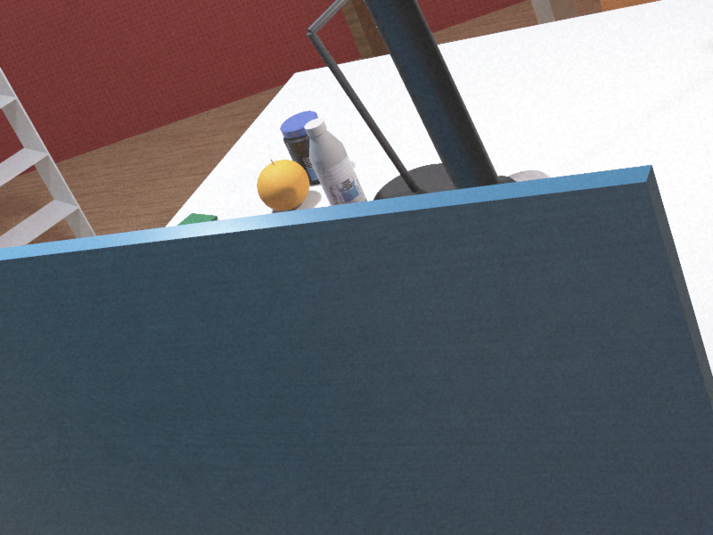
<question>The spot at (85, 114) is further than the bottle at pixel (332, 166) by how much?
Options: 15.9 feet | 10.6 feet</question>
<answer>10.6 feet</answer>
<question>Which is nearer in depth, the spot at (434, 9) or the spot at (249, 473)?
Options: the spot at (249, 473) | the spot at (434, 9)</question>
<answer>the spot at (249, 473)</answer>
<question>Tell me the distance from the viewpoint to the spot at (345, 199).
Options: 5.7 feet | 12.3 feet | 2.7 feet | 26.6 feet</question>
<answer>5.7 feet</answer>
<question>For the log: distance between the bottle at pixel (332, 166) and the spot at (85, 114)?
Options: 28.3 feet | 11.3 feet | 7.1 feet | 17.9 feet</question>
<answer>11.3 feet</answer>
